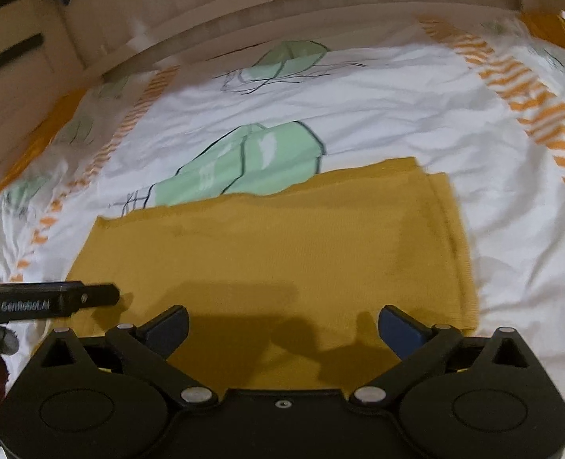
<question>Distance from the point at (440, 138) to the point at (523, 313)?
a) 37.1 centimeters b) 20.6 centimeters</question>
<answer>b)</answer>
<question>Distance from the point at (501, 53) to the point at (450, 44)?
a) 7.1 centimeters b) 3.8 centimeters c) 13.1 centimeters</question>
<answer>c)</answer>
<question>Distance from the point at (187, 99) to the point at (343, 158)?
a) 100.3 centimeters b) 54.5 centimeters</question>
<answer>b)</answer>
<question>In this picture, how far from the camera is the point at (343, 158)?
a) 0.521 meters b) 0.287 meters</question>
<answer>b)</answer>
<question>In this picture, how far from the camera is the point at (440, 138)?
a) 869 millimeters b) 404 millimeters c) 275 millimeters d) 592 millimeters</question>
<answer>c)</answer>
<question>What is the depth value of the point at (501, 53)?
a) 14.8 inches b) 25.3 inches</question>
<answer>a)</answer>
